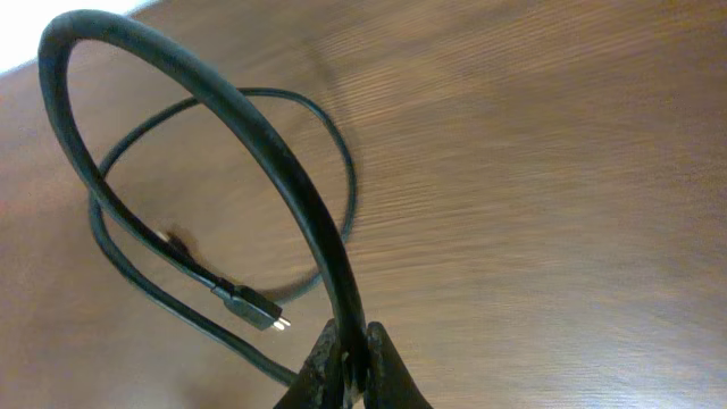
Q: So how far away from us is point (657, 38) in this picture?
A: 20.3 cm.
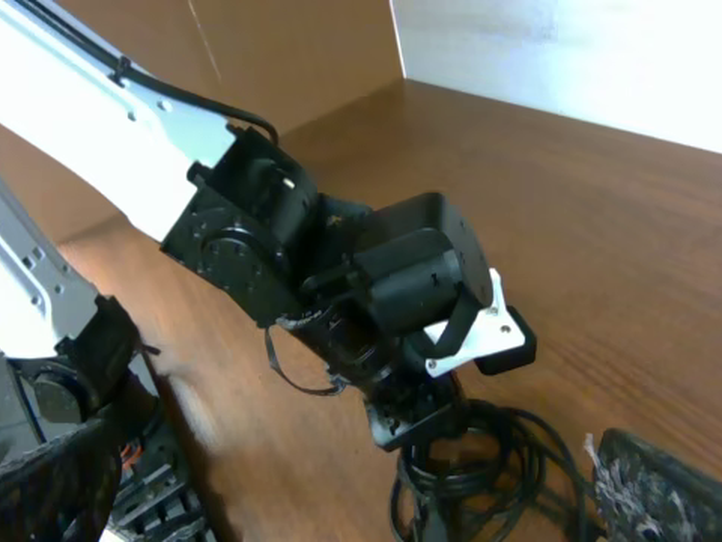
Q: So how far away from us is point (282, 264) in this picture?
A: 24.8 cm.
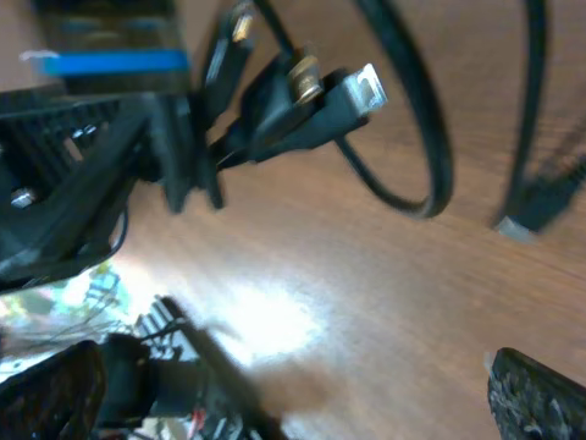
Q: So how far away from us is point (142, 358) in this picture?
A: 39.5 cm.
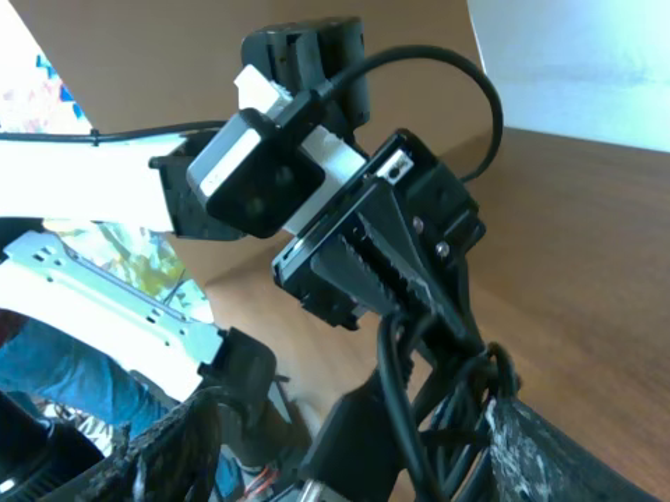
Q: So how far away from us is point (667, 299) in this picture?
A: 49.3 cm.
